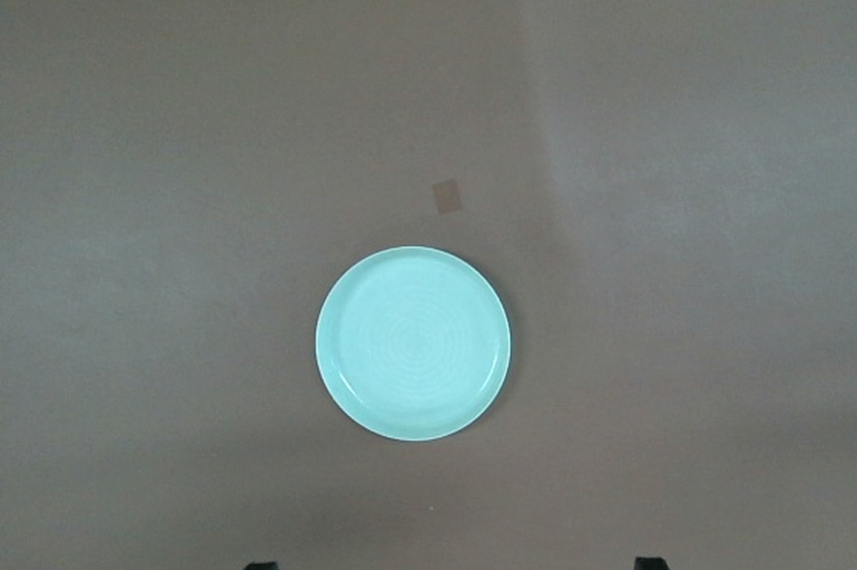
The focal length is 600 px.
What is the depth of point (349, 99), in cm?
55.8
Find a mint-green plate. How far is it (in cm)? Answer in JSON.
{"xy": [412, 331], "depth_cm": 57.7}
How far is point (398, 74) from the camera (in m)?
0.555
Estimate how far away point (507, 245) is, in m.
0.570
